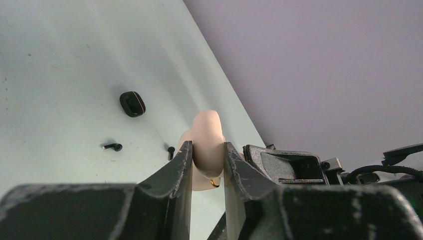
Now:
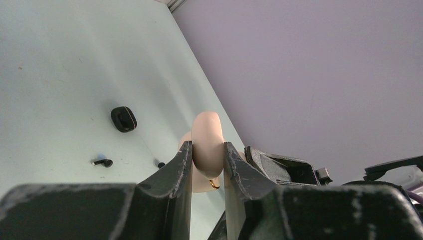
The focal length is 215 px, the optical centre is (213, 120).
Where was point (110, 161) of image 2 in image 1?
[120, 145]
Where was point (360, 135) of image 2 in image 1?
[380, 118]
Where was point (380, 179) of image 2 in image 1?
[399, 163]
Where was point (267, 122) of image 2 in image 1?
[280, 105]
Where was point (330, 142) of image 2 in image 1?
[347, 125]
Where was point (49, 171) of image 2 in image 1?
[61, 155]
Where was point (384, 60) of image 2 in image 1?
[412, 34]
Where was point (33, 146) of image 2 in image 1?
[45, 131]
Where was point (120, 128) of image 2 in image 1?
[129, 113]
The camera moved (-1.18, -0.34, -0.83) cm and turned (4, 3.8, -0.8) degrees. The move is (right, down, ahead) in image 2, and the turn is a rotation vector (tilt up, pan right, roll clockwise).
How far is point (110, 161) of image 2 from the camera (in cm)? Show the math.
Same point in image 1: (120, 145)
Lens distortion: small
Without the rotation = (120, 145) rotated by (-4, -3.8, 0.8) degrees = (101, 160)
Disparity in x = 101 − 110 = -9 px, too small to triangulate
Depth by eye ≈ 37.8 cm
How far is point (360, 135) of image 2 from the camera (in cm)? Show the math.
Same point in image 1: (380, 118)
Lens distortion: small
Without the rotation = (380, 118) rotated by (-4, -3.8, 0.8) degrees = (358, 135)
Disparity in x = 358 − 360 = -2 px, too small to triangulate
Depth by eye ≈ 71.3 cm
